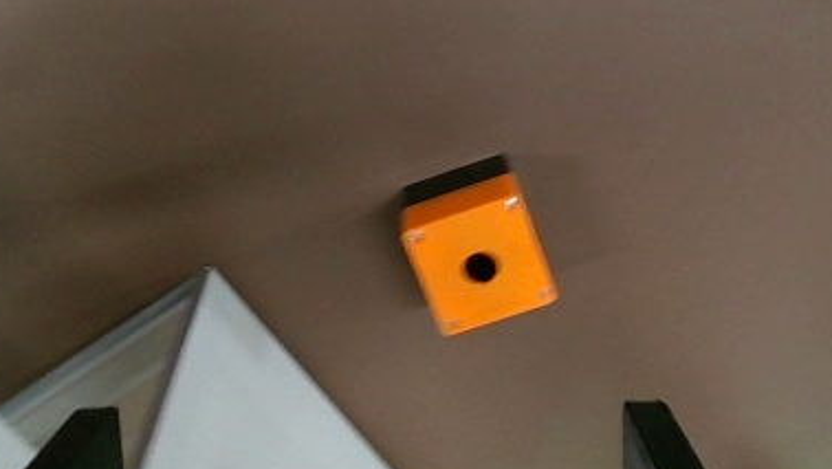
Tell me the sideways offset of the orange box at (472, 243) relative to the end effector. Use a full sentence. The lateral move that lines the hand up with the orange box at (472, 243) is 3.9 cm to the right.
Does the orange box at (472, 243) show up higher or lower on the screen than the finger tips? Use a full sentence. The orange box at (472, 243) is higher in the 2D image.
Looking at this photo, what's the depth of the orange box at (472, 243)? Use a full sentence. The range from the camera to the orange box at (472, 243) is 50.2 cm.
